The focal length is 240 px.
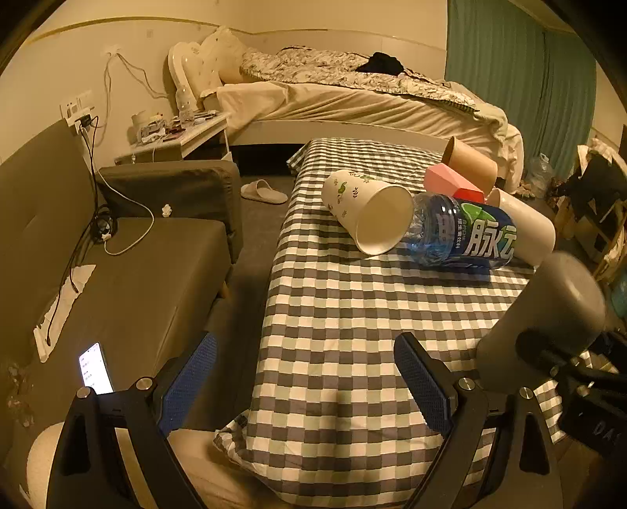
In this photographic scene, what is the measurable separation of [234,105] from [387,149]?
1.02 meters

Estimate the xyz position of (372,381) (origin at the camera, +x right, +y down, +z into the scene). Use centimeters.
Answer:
(4.6, 7.6, 14.6)

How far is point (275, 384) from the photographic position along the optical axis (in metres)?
0.14

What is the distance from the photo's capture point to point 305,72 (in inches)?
40.93

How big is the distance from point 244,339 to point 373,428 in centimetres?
62.7

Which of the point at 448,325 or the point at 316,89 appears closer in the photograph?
the point at 448,325

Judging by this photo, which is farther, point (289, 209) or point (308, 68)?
point (308, 68)

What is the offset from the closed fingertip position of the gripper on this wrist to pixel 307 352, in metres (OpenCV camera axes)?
(0.002, 0.024, 0.031)

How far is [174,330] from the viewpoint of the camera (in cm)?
41.3

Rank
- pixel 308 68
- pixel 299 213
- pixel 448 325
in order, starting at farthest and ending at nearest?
pixel 308 68 → pixel 299 213 → pixel 448 325

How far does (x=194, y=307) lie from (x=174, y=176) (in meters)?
0.36

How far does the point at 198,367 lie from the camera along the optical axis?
8.8cm

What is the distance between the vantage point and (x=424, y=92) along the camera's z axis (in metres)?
0.87

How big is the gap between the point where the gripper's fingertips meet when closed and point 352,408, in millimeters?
63

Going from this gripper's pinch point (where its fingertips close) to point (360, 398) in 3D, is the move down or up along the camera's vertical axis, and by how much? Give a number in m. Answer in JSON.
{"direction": "down", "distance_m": 0.050}

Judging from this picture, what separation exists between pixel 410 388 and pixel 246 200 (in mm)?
1235

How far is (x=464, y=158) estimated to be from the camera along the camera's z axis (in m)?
0.28

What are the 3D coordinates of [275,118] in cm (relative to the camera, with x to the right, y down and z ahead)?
(-15.2, -77.7, 107.2)

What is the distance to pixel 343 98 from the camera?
968 millimetres

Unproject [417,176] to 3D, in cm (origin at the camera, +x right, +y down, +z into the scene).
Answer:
(18.7, -15.2, 35.0)

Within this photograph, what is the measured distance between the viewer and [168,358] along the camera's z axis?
0.38 metres

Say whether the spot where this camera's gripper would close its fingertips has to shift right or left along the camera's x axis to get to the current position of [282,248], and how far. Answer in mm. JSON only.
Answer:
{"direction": "left", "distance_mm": 21}

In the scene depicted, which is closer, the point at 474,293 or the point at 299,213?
the point at 474,293

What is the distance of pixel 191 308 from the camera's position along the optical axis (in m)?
0.49

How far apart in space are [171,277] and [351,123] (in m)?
1.08

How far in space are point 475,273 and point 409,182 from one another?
0.19 metres

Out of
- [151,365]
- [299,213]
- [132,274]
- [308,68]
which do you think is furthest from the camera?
[308,68]
